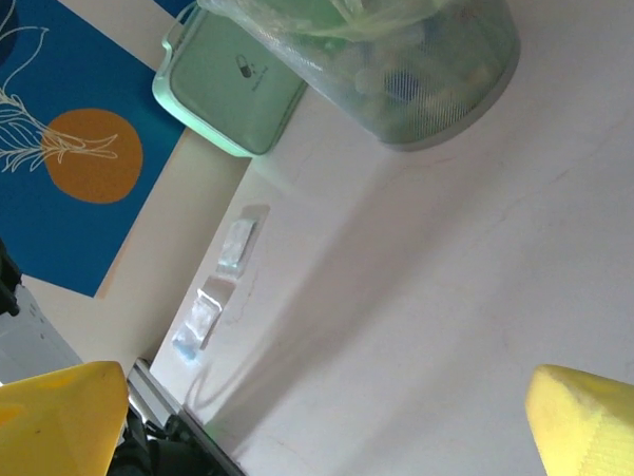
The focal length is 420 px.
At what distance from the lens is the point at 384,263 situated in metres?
0.47

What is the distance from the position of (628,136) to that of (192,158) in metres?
0.70

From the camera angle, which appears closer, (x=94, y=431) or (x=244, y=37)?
(x=94, y=431)

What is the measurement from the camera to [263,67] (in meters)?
0.74

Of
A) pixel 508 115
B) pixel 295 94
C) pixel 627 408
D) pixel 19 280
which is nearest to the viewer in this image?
pixel 627 408

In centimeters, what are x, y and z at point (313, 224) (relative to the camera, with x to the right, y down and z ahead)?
(-0.4, -2.0, 59.5)

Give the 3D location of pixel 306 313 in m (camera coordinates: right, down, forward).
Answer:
(-0.013, 0.095, 0.523)

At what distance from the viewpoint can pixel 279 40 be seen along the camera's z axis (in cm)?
39.9

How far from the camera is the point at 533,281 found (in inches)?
13.70

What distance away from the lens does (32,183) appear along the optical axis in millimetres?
655

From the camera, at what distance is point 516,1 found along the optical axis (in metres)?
0.51

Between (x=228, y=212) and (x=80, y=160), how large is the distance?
263 mm

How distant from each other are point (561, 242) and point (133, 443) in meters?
0.48

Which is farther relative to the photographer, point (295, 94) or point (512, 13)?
point (295, 94)

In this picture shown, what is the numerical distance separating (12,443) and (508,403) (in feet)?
1.10

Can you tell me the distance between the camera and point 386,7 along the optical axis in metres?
0.35

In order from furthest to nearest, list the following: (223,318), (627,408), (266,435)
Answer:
(223,318)
(266,435)
(627,408)

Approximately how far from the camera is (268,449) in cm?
46.9

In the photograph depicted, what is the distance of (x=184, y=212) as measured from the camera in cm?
81.8

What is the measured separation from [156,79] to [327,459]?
62.1cm

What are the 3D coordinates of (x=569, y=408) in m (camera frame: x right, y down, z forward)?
(0.049, 0.033, 0.079)

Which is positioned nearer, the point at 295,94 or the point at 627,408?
the point at 627,408

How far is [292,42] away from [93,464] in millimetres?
387
